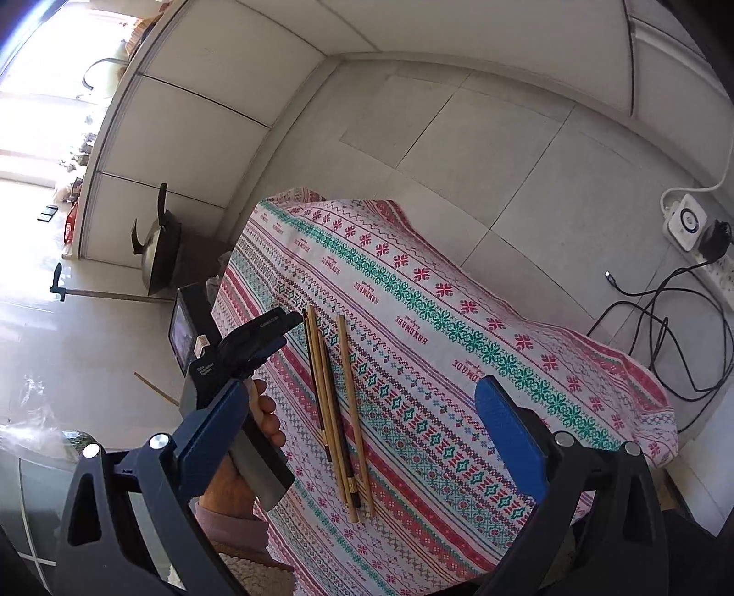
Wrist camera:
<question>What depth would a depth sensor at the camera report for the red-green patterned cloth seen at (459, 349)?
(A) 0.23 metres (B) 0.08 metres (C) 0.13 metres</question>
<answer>(A)</answer>
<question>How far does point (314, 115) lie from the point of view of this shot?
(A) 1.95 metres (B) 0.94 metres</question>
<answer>(B)</answer>
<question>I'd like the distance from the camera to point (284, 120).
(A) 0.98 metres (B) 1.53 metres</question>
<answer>(A)</answer>
